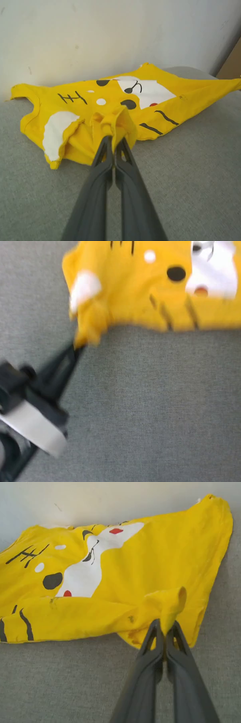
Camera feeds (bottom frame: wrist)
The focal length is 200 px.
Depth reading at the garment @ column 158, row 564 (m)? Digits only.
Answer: 0.233
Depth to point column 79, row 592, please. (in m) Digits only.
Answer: 0.251
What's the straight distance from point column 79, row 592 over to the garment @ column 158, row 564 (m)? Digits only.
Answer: 0.101
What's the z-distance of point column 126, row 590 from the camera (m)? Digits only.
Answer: 0.221
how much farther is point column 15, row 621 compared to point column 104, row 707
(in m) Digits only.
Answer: 0.066
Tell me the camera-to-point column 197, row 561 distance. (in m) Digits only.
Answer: 0.212
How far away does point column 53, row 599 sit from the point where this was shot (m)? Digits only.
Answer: 0.233
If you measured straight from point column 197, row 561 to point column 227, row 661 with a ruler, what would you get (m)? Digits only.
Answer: 0.113
